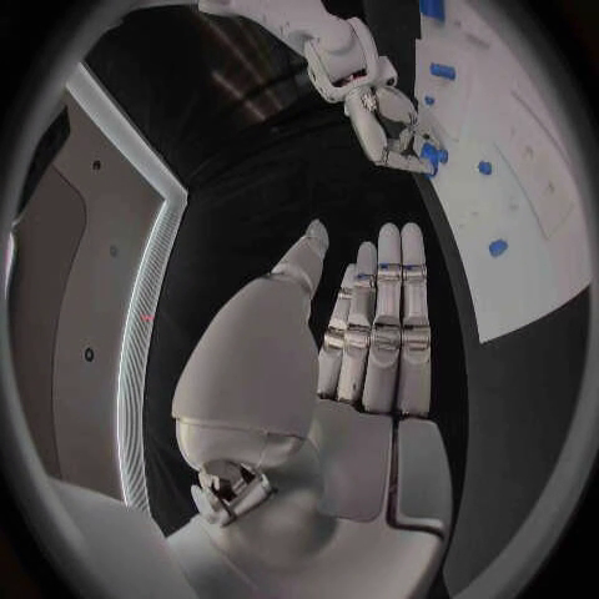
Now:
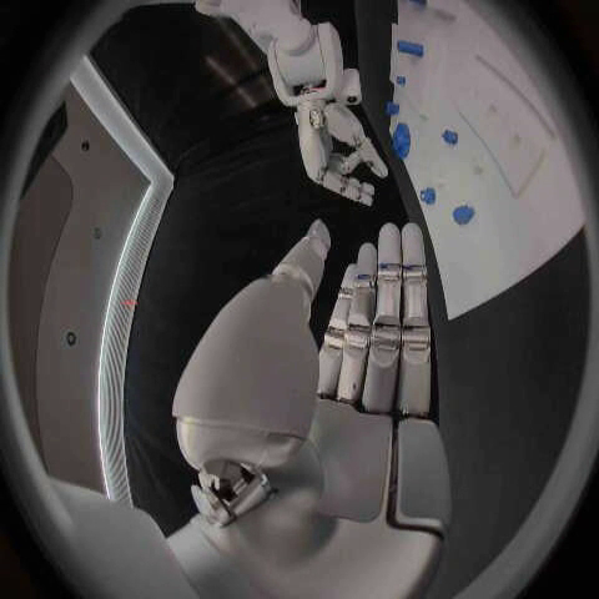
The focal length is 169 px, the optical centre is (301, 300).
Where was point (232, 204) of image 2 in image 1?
[248, 219]
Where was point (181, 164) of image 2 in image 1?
[194, 179]
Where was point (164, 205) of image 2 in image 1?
[178, 221]
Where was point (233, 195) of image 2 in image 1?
[249, 210]
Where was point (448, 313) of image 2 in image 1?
[480, 336]
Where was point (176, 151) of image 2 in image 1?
[188, 167]
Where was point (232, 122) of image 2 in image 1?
[243, 136]
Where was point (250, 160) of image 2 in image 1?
[263, 173]
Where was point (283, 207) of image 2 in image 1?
[301, 221]
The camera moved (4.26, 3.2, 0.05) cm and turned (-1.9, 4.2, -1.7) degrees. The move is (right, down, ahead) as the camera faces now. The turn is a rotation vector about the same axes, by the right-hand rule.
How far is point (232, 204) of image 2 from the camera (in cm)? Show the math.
Same point in image 1: (248, 219)
Lens distortion: too large to triangulate
Estimated depth ≈ 95.3 cm
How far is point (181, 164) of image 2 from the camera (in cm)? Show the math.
Same point in image 1: (194, 179)
Lens distortion: too large to triangulate
Estimated depth ≈ 120.0 cm
